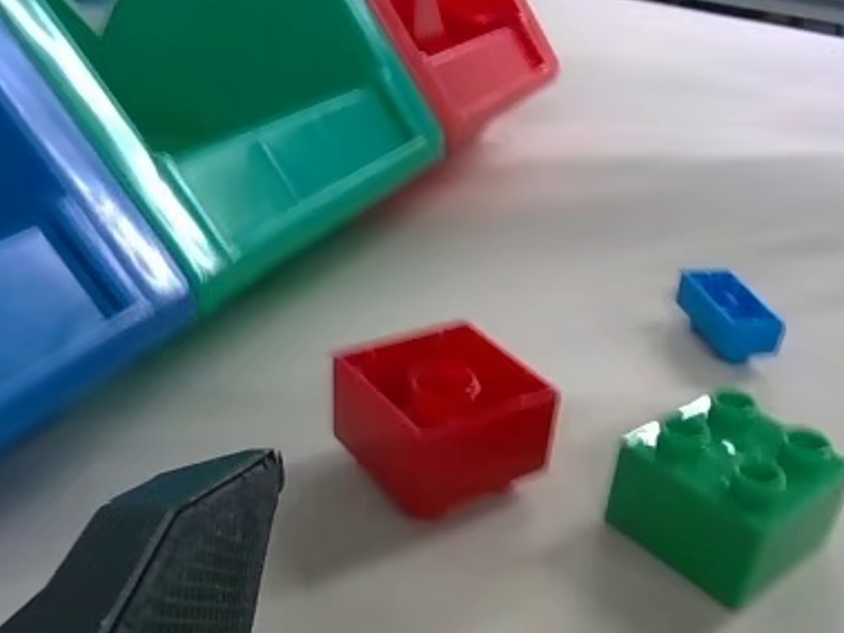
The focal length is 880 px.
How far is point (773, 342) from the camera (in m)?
0.23
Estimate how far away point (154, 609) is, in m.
0.07
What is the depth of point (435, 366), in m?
0.17
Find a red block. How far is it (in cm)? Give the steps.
Location: (444, 415)
Edge pixels: (345, 446), (555, 389)
Size in pixels = sqrt((555 - 345)^2 + (446 - 389)^2) = 218 px
Real size ≈ 4.4 cm
Distance = focal length * real size / size in pixels = 880 * 4.4 / 218 = 17.8 cm
